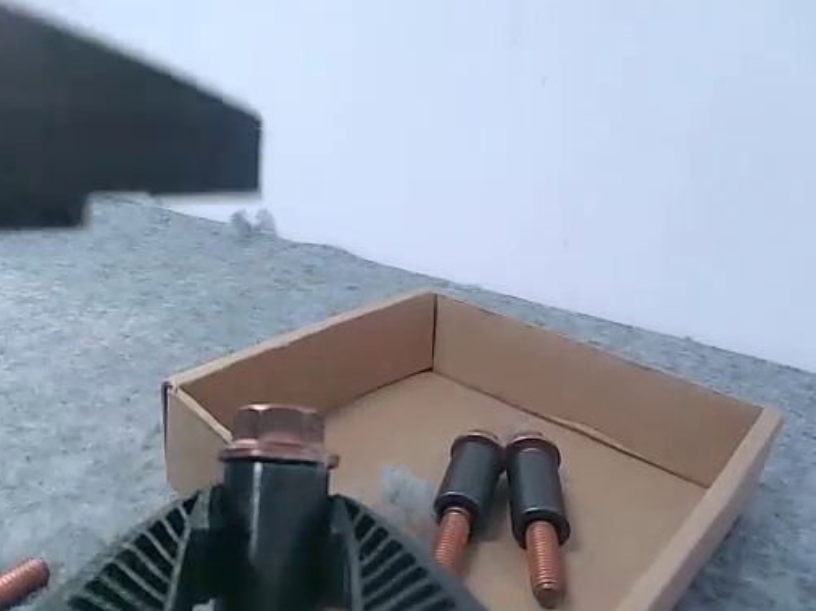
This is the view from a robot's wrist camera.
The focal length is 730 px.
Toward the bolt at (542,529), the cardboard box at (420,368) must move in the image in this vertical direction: down.
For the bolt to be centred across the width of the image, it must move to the left.
